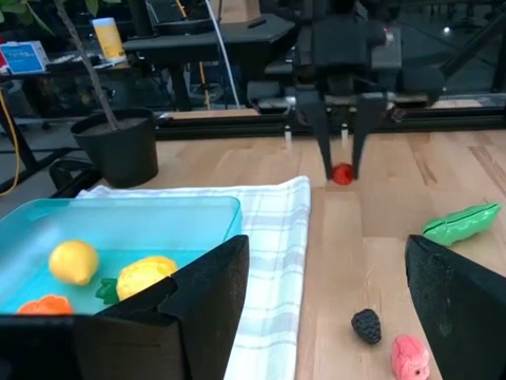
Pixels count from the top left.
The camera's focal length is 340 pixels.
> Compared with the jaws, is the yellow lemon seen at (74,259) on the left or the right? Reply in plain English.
With the gripper as reference, the yellow lemon seen at (74,259) sits to the left.
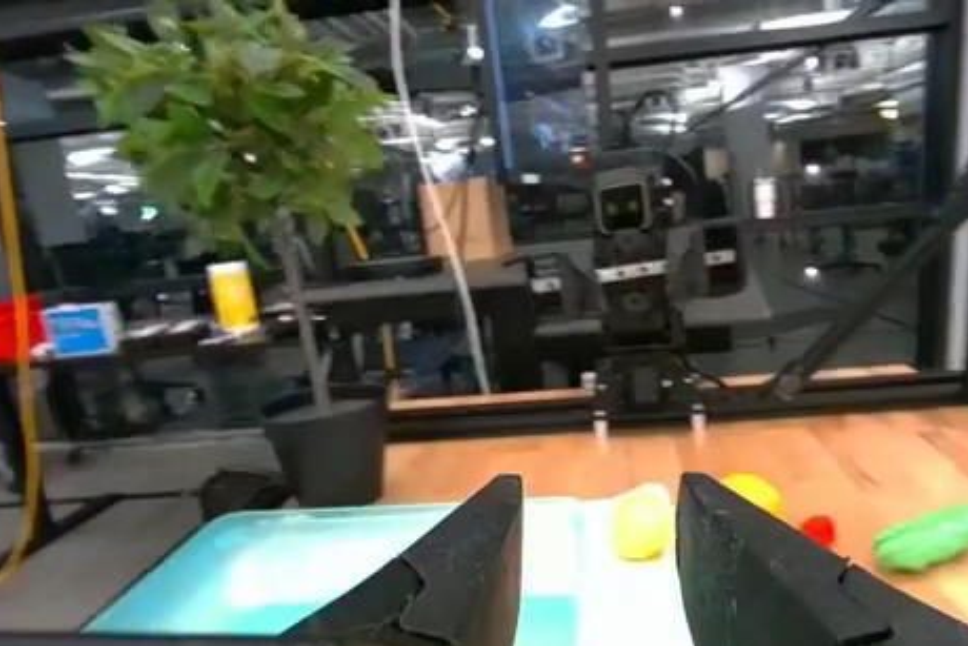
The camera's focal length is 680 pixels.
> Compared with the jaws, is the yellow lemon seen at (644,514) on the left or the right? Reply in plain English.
With the gripper as reference, the yellow lemon seen at (644,514) sits to the right.
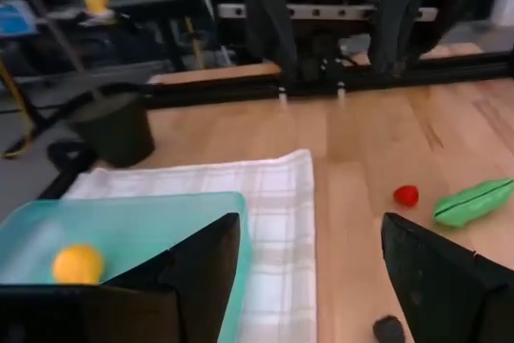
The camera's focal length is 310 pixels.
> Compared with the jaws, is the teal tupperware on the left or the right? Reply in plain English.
With the gripper as reference, the teal tupperware sits to the left.
